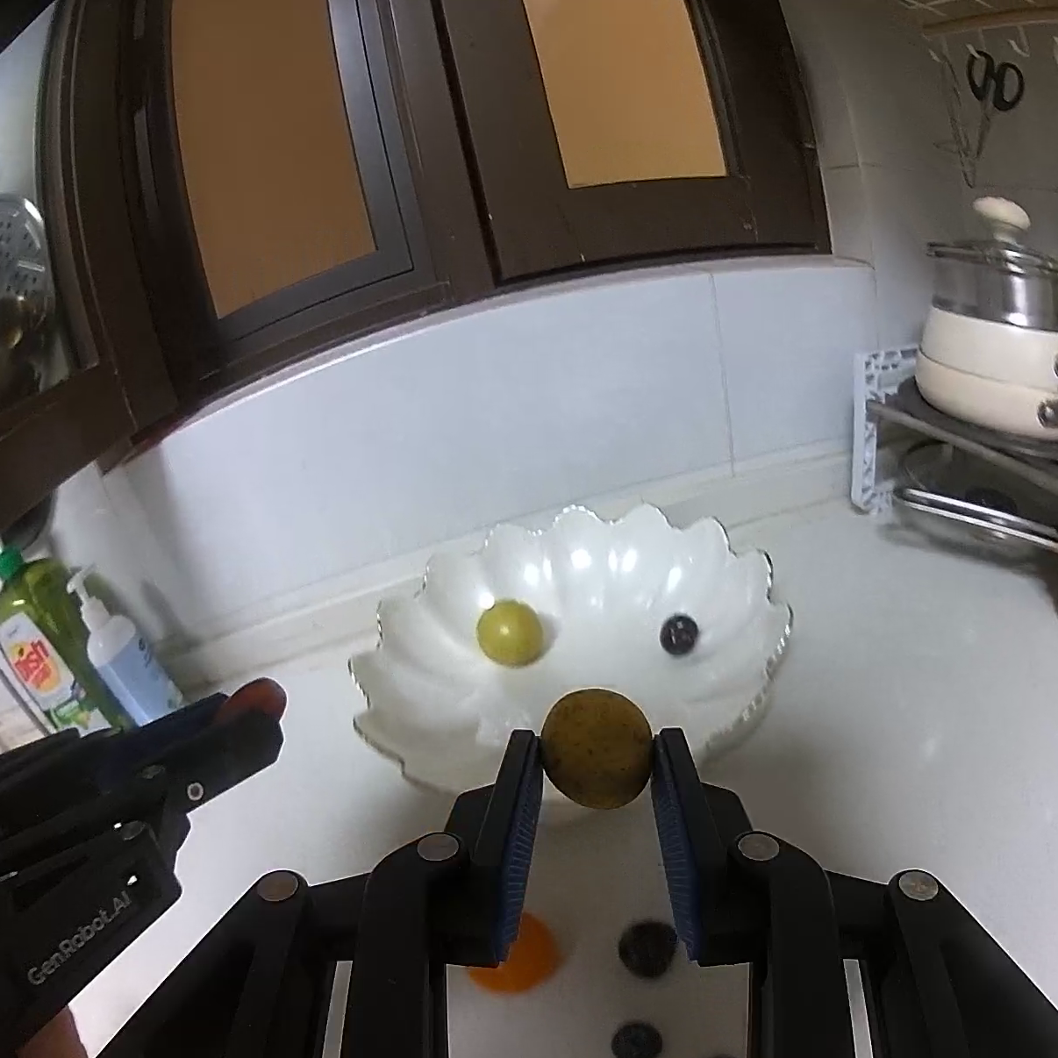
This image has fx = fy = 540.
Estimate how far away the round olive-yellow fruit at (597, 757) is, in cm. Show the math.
Physical span ≈ 2.8 cm
Edge pixels: (597, 688), (597, 810)
Span in the image = 810 - 688 = 122 px
Distance from the camera = focal length * physical span / span in the image = 540 * 2.8 / 122 = 12.4 cm
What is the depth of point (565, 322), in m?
0.395
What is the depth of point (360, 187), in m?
0.393
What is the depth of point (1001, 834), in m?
0.215
